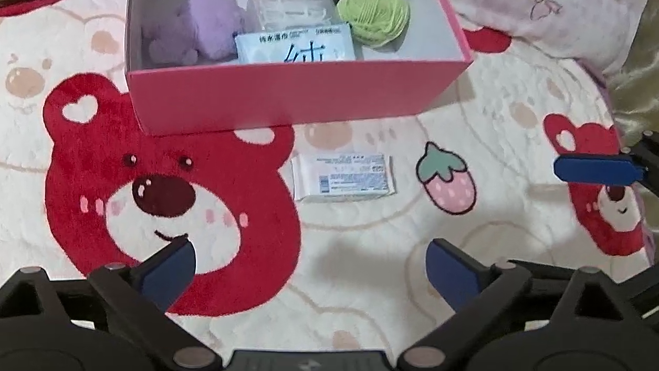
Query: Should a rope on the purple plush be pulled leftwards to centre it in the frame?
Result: No
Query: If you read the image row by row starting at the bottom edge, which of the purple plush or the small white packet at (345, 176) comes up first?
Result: The small white packet
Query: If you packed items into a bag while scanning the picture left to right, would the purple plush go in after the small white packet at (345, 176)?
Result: No
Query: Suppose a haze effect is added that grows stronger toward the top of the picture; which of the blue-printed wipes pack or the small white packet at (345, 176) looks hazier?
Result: The blue-printed wipes pack
